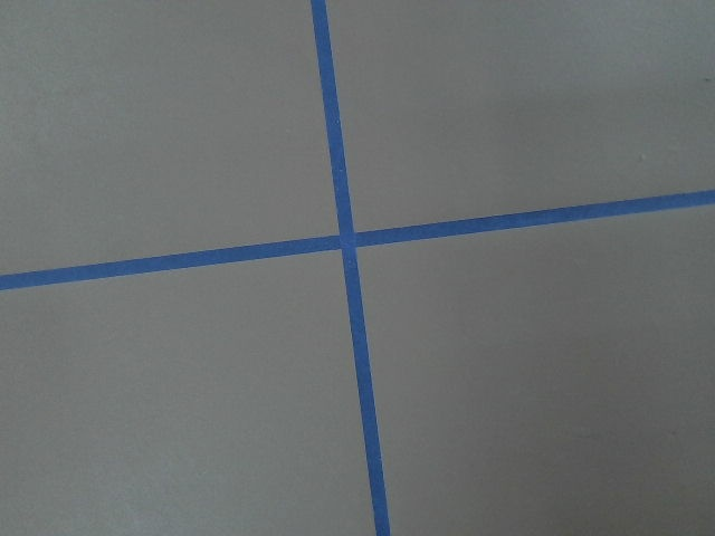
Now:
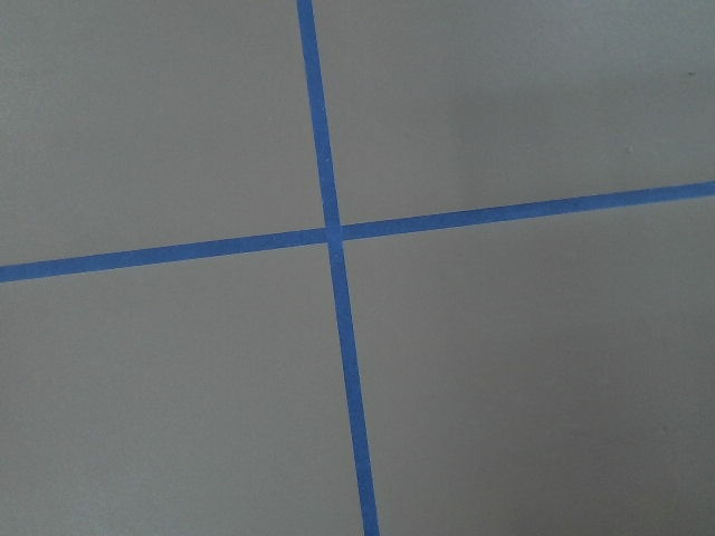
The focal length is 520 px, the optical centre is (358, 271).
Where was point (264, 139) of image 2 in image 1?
[282, 150]
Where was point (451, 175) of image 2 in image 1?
[462, 184]
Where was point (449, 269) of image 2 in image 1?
[459, 275]
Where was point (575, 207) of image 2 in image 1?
[586, 214]
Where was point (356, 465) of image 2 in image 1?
[368, 460]
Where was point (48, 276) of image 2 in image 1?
[85, 279]
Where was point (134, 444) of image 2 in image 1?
[162, 436]
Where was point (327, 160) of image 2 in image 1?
[342, 170]
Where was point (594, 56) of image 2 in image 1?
[607, 64]
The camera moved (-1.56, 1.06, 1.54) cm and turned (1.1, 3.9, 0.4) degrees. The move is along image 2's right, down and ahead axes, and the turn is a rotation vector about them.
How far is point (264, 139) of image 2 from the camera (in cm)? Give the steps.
In image 1: (282, 150)
Lens distortion: small
Without the rotation = (282, 150) rotated by (-1.1, -3.9, -0.4) degrees = (245, 160)
Parallax in y = 160 - 139 = 21 px
Pixels from centre = 160 - 271 = -111 px
Depth = (focal length * move down - pixels from centre * move ahead) / parallax = (520 * 1.06 - (-111) * 1.54) / 21 = (551.2 - (-170.94)) / 21 = 722.14 / 21 = 34.4 cm
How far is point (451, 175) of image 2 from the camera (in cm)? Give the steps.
In image 1: (462, 184)
Lens distortion: small
Without the rotation = (462, 184) rotated by (-1.1, -3.9, -0.4) degrees = (425, 195)
Parallax in x = 425 - 451 = -26 px
Pixels from centre = 425 - 358 = 67 px
Depth = (focal length * move right - pixels from centre * move ahead) / parallax = (520 * (-1.56) - 67 * 1.54) / (-26) = (-811.2 - 103.18) / (-26) = -914.38 / (-26) = 35.2 cm
